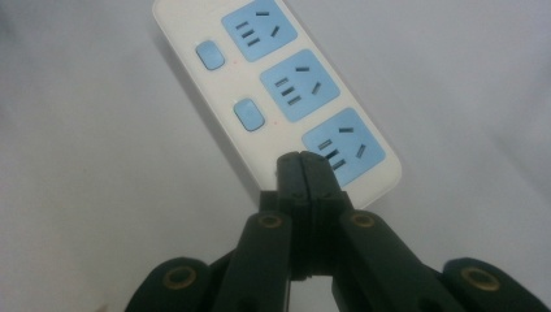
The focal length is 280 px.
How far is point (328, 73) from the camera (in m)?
0.160
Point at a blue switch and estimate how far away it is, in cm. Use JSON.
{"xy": [209, 53], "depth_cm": 16.0}
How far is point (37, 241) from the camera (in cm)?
16.3
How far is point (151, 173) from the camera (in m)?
0.174
